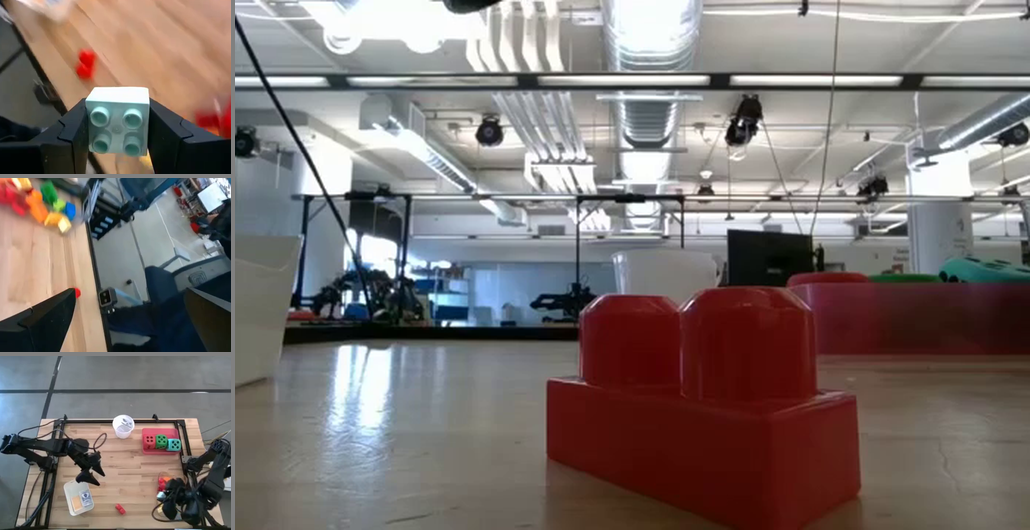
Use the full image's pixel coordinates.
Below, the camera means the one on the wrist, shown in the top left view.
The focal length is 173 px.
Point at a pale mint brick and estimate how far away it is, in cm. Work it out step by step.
Position in the image: (117, 118)
Edge pixels: (117, 87), (117, 153)
Size in the image = 153 − 87 = 66 px
Real size ≈ 3.6 cm
Distance from the camera = focal length × real size / size in the image = 173 × 3.6 / 66 = 9.4 cm
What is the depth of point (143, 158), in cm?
31.4
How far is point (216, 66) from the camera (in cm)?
32.7
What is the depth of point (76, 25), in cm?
46.2
